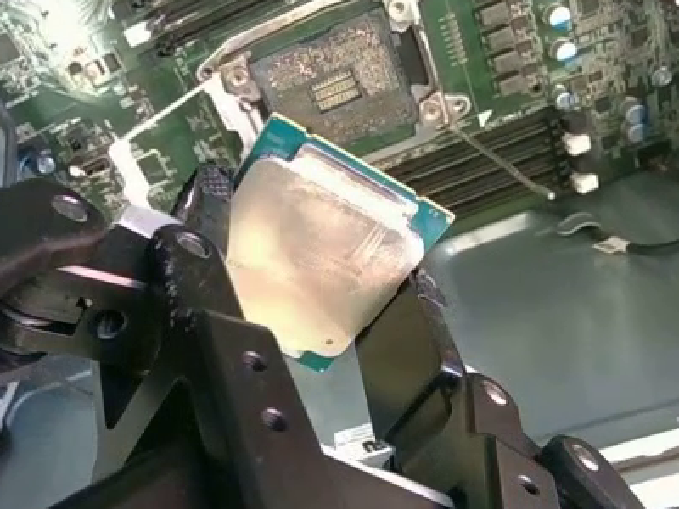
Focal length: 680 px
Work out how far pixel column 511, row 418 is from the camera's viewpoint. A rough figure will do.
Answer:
I'd say 116 mm.
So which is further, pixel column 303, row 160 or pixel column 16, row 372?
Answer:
Farther: pixel column 303, row 160
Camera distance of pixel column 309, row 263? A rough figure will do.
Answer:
Roughly 145 mm.
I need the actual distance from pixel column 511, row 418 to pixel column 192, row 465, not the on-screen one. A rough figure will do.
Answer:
It's about 63 mm.
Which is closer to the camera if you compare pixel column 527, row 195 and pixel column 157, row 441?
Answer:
Pixel column 157, row 441 is nearer.
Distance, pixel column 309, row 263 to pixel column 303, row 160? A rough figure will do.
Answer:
23 mm
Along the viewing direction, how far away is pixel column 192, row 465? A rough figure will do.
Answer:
The camera is 73 mm from pixel column 192, row 465.
